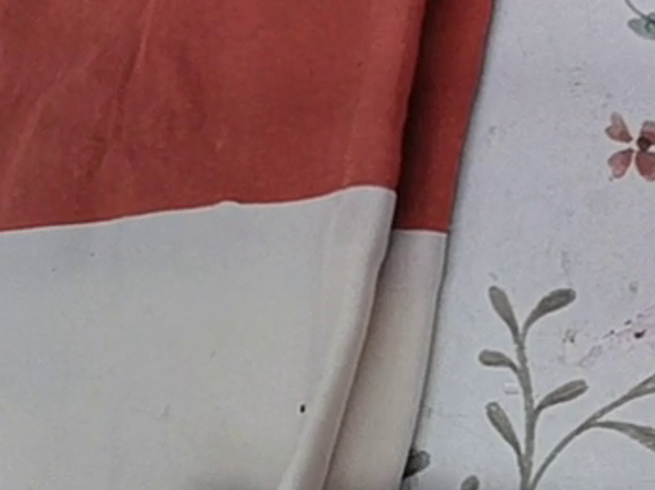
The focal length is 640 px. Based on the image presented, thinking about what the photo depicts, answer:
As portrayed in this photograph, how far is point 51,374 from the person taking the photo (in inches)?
5.56

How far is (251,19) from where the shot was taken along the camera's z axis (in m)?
0.12

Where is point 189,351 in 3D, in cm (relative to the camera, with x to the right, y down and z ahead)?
(-2.6, 2.0, 12.0)

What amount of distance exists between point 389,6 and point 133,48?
7.0cm

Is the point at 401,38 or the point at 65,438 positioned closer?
the point at 401,38

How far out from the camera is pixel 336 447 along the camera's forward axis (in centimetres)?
9.9

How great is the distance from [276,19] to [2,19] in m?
0.12

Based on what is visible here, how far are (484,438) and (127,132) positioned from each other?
9.8 cm

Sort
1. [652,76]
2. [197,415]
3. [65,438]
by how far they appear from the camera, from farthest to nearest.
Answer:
[65,438], [197,415], [652,76]

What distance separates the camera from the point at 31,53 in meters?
0.17

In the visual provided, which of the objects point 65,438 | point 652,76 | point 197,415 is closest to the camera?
point 652,76

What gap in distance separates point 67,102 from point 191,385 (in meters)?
0.08

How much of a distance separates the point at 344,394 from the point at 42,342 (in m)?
0.09

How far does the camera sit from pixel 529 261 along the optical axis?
9.3 cm

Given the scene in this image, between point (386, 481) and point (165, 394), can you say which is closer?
point (386, 481)

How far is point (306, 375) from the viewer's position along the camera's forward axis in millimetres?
103

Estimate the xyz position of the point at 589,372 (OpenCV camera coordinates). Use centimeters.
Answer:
(3.8, 1.8, 8.6)

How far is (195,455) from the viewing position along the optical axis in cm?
11.5

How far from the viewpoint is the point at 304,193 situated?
0.11m

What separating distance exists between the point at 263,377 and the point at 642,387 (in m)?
0.06

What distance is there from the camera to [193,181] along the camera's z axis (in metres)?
0.12

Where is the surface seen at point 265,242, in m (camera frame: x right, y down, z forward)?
(-0.011, 0.000, 0.113)

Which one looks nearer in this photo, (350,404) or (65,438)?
(350,404)
